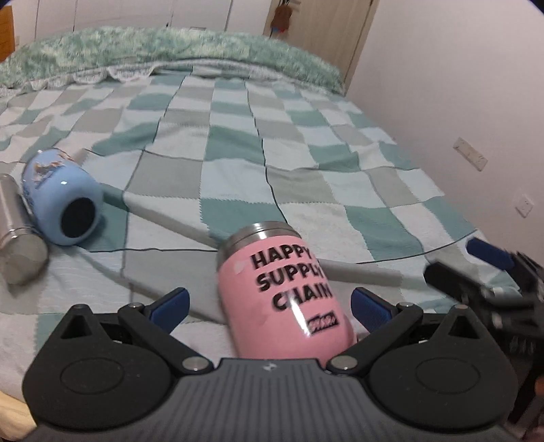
Find the checkered bed. Give the pixel, then the depth in millimetres. It may not be in the frame, in which case answer none. [306, 149], 484 mm
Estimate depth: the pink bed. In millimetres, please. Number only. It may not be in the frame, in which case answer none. none
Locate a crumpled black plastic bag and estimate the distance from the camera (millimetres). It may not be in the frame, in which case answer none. none
If you stretched a string from the spot at [262, 203] straight to the spot at [279, 217], how long would it be? In millimetres, please. Number only. 32
